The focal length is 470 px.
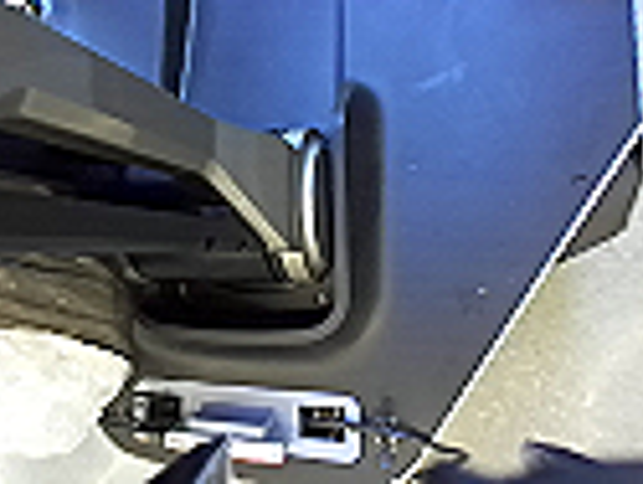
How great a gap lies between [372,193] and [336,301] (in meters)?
0.093

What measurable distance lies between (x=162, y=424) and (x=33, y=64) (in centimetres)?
33.9

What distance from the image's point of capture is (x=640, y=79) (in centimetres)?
34.7

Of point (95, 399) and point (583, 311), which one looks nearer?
point (95, 399)

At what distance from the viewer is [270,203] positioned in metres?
0.291

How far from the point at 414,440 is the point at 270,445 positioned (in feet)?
0.357

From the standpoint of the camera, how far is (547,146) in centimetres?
35.5

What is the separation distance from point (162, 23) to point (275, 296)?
1.087 feet

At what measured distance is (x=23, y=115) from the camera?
0.456 ft

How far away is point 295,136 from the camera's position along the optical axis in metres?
0.327

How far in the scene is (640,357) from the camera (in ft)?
1.877

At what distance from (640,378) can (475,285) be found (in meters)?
0.365

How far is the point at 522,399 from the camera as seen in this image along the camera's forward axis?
1.955ft

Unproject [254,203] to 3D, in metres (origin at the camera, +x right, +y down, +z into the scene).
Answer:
(-0.040, -0.023, 0.277)

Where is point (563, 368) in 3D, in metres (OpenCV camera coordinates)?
(0.299, 0.157, 0.582)

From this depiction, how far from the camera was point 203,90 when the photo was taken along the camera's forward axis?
481 mm

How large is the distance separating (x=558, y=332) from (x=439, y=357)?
0.310 metres

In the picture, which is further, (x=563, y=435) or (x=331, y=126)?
(x=563, y=435)

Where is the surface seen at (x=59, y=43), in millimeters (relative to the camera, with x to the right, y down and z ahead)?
(-86, -65, 151)

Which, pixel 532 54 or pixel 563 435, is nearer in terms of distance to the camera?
pixel 532 54

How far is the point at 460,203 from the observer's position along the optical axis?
36.3 cm
